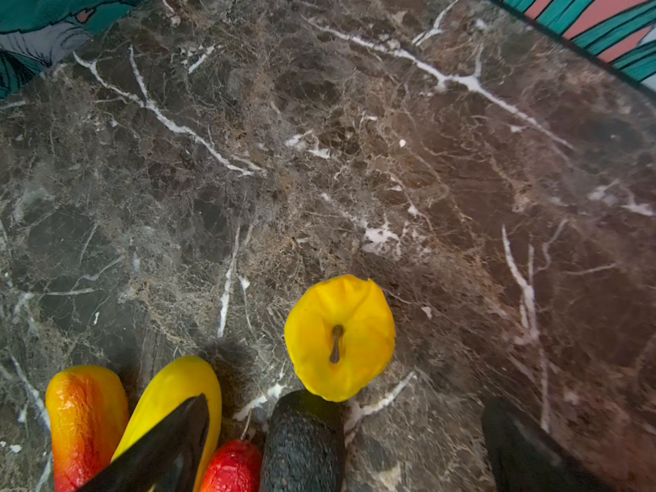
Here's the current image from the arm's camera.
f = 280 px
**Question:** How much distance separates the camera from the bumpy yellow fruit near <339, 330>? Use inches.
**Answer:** The depth is 5.8 in.

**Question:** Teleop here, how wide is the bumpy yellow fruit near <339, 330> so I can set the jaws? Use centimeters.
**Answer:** It measures about 5.8 cm.

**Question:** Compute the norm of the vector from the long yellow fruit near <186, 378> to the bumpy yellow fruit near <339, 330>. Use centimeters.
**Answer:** I'd say 10.4 cm.

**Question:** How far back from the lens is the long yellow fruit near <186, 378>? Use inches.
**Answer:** That's 6.8 in.

